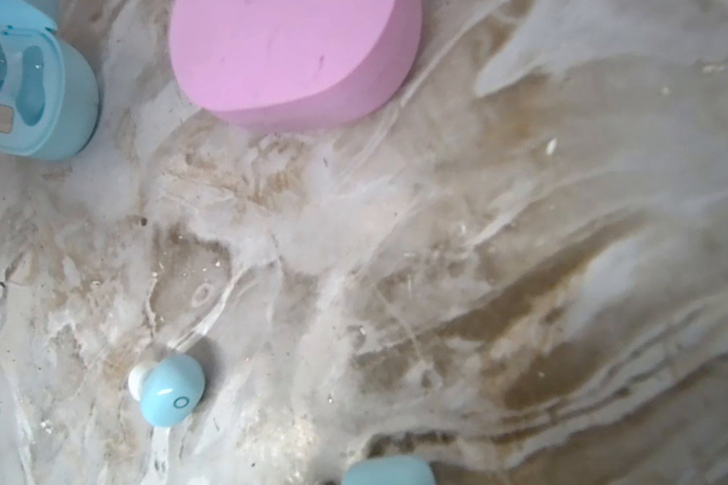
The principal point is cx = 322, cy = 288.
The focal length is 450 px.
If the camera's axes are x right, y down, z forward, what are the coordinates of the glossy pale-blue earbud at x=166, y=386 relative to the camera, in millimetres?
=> (-42, 25, 125)
